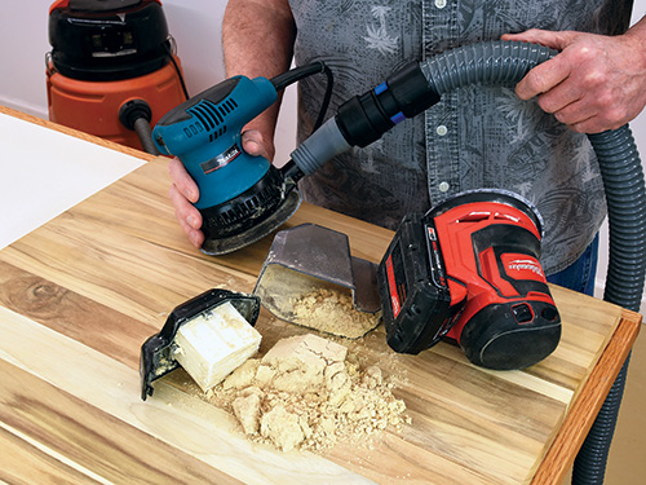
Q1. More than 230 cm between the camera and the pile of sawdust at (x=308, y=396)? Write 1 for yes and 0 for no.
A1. 0

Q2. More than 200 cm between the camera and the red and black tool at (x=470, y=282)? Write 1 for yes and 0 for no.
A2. 0

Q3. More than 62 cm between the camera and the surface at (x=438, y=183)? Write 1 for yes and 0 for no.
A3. 1

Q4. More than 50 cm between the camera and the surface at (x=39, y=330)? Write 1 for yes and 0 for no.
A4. 1

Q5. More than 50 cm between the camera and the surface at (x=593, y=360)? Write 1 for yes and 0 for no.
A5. 1

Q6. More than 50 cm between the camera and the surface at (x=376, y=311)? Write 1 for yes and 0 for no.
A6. 1

